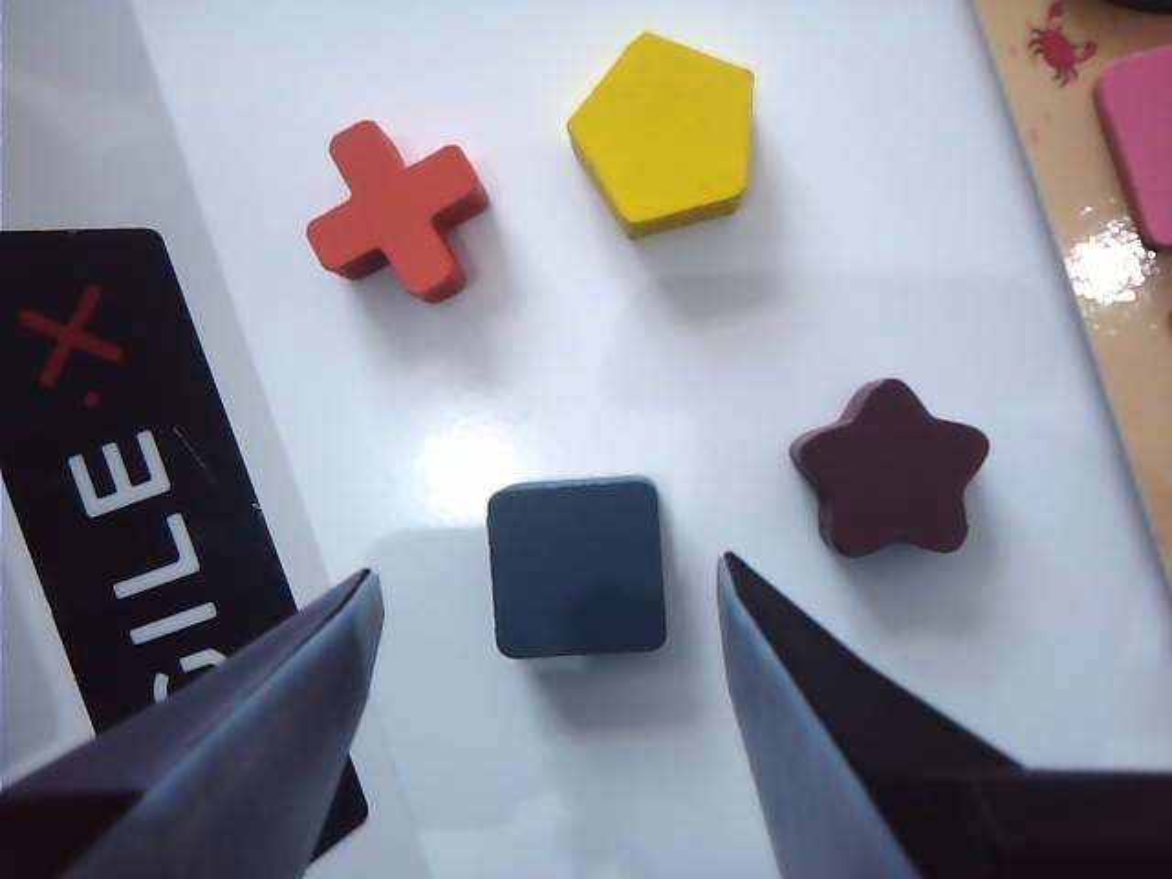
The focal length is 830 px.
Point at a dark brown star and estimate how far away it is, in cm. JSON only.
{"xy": [892, 467], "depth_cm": 15.6}
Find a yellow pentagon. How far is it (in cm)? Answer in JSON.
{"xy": [663, 129], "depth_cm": 15.8}
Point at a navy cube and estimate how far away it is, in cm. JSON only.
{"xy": [575, 564], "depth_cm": 15.9}
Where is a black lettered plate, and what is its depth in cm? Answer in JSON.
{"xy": [110, 511], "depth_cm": 21.7}
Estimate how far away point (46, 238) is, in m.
0.22
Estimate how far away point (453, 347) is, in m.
0.17
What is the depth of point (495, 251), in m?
0.17
